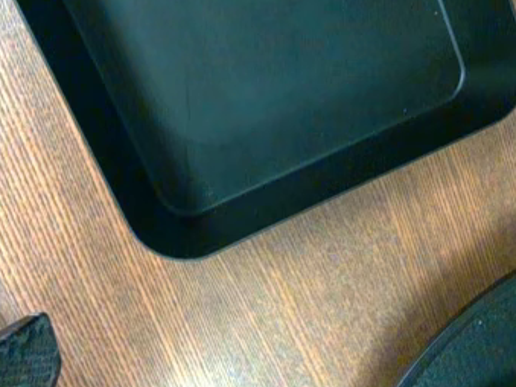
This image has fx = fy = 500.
remaining TCP advance to the black rectangular tray seen at (274, 26): 172 mm
lateral gap from the jaws to the black rectangular tray seen at (274, 26): left 13 mm
